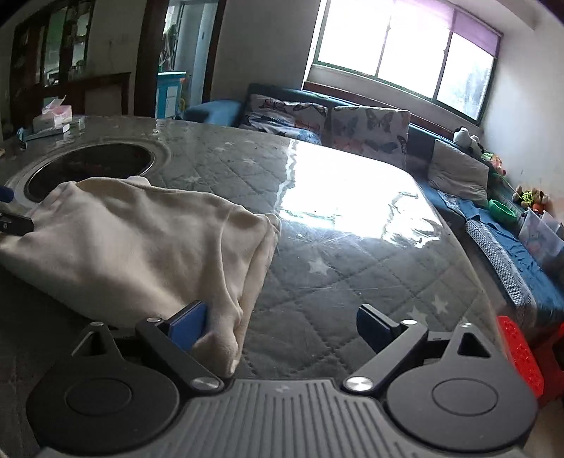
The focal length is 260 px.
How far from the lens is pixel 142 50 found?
1.687 m

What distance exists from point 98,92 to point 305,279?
9.358 ft

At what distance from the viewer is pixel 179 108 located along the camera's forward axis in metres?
3.302

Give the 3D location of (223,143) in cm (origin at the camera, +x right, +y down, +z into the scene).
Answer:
(-11.7, -20.0, 47.8)

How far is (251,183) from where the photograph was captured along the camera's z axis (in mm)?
348

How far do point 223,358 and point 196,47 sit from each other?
15.040 ft

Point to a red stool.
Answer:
[522,356]

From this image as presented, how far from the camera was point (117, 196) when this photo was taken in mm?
226

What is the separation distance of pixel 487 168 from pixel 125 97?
3381 mm

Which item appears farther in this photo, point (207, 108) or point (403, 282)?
point (207, 108)

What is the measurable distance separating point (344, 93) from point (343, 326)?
2382 mm

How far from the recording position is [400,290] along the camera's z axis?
0.233 metres

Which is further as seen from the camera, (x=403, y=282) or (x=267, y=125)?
(x=267, y=125)

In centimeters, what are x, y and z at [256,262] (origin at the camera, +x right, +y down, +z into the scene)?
(-2.0, 1.3, 19.6)

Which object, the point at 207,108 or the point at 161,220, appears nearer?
the point at 161,220

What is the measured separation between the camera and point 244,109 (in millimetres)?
1790

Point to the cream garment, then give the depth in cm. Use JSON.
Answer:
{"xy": [141, 240], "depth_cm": 18.4}

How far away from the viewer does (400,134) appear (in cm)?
168.0

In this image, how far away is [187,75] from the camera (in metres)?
3.319
